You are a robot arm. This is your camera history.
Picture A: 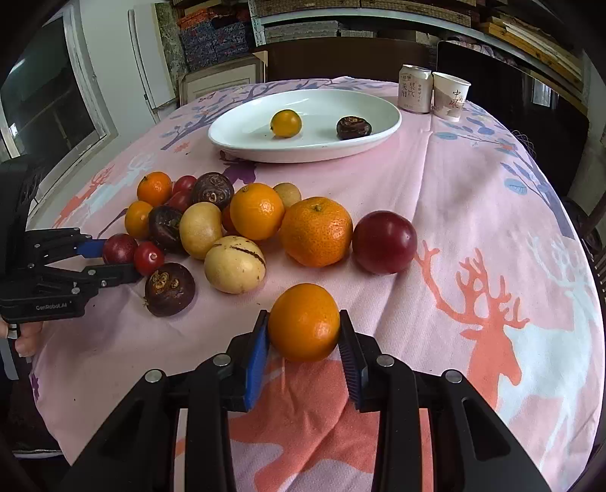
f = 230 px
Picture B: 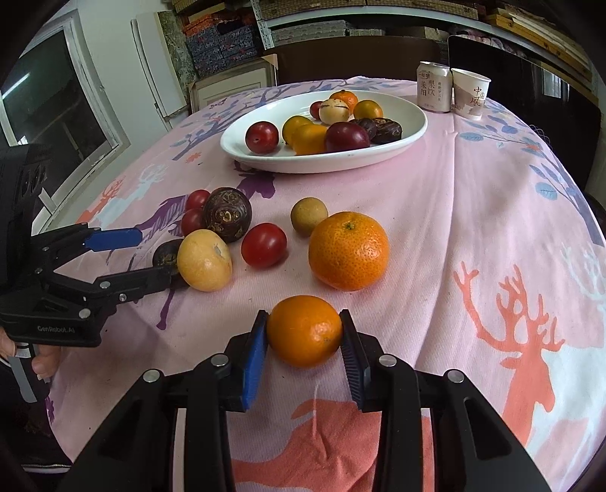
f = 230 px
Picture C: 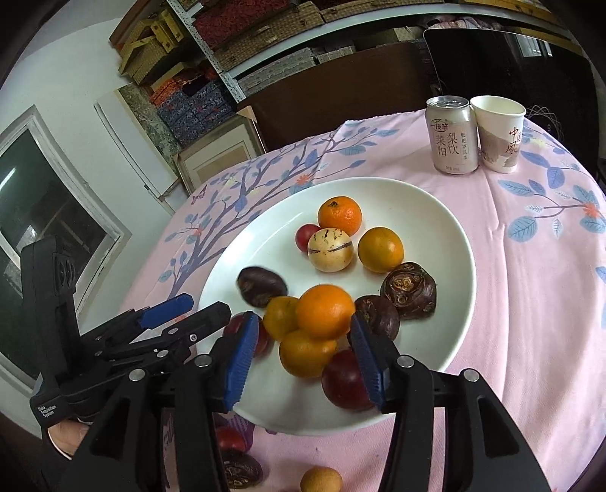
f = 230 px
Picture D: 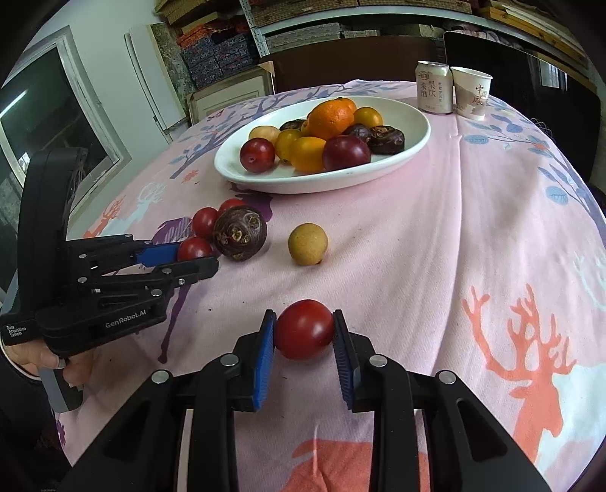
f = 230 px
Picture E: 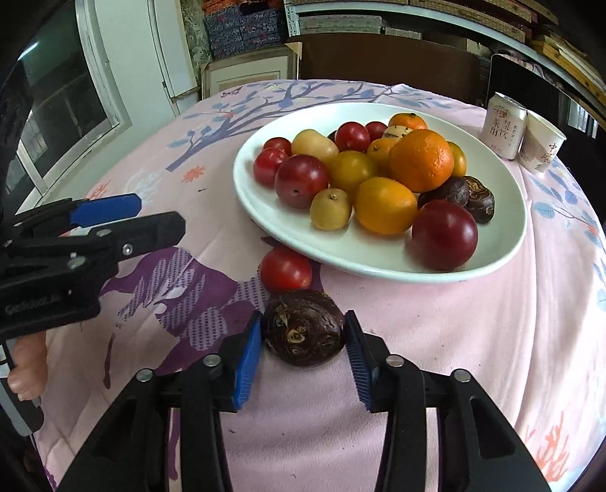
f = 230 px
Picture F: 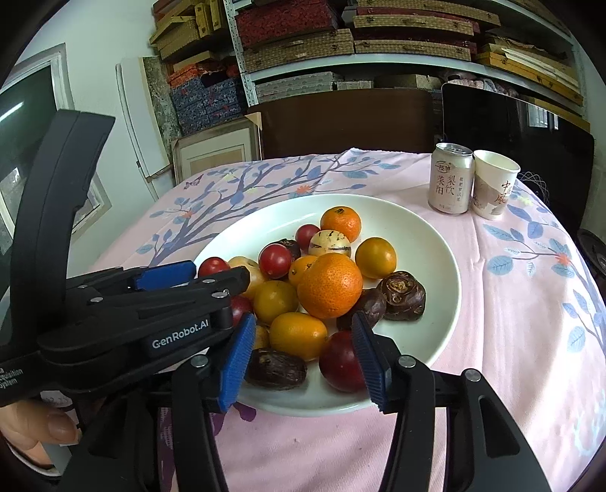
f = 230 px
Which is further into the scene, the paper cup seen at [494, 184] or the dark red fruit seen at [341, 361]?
The paper cup.
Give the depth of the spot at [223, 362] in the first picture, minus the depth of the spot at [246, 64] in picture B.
-34 inches.
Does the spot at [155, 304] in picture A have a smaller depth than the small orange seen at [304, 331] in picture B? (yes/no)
No.
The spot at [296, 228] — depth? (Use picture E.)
Roughly 6 inches.
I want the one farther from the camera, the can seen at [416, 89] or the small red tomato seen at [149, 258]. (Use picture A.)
The can.
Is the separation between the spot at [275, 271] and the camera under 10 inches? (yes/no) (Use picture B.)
Yes.
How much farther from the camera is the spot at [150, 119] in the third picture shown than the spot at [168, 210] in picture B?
33 inches.
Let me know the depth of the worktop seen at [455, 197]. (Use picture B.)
Roughly 7 inches.
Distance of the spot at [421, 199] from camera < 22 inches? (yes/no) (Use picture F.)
Yes.
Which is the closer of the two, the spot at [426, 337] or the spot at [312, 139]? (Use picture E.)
The spot at [426, 337].
